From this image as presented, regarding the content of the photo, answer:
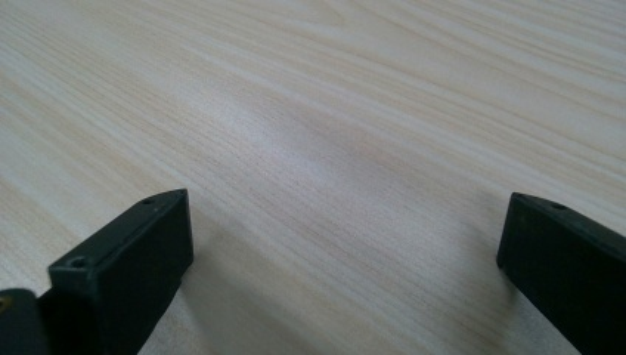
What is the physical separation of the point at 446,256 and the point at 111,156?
117 mm

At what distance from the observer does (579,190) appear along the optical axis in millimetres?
108

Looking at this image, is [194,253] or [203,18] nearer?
[194,253]

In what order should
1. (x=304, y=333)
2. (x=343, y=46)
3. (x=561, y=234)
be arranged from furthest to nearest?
(x=343, y=46) > (x=304, y=333) > (x=561, y=234)

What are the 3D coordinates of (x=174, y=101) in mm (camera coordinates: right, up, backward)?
(-53, 29, -124)

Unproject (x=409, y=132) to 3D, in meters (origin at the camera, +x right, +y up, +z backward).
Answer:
(0.036, 0.017, -0.118)

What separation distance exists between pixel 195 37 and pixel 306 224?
98 millimetres

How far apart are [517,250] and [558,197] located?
0.150 feet

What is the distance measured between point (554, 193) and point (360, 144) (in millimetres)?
67

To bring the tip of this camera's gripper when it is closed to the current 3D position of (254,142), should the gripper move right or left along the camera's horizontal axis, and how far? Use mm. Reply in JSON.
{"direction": "left", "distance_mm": 30}

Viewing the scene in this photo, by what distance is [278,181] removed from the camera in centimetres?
10.9

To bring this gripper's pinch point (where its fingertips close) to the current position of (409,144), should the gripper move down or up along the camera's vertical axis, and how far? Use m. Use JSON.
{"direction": "up", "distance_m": 0.018}

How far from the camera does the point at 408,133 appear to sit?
0.387 ft

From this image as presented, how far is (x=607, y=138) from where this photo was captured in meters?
0.12

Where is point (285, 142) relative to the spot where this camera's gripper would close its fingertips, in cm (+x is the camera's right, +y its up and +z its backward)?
(-1.8, 1.9, -0.3)

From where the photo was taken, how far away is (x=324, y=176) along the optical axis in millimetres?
110

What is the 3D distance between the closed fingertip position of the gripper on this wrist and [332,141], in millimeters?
20

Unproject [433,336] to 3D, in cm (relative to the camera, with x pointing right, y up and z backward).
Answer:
(3.3, -4.4, -8.8)

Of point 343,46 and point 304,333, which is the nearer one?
point 304,333

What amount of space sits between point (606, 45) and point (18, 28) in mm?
259

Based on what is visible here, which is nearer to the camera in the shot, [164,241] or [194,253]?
[164,241]

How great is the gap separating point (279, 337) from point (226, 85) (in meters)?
0.09

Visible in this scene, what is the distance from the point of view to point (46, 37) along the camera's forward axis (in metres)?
0.14

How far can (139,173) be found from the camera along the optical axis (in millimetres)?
110

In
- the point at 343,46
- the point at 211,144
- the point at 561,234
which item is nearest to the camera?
the point at 561,234

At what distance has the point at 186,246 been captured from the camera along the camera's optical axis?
8.2cm

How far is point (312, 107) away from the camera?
0.404ft
